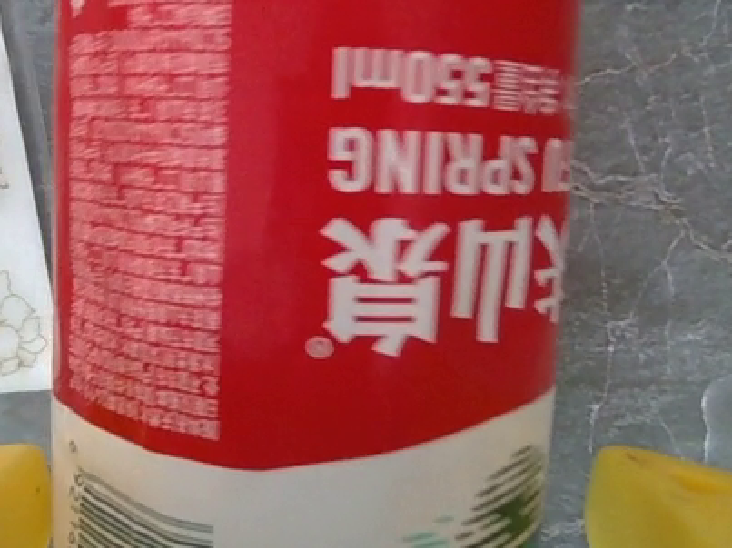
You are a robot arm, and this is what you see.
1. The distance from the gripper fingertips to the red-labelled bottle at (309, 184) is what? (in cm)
about 4.7 cm
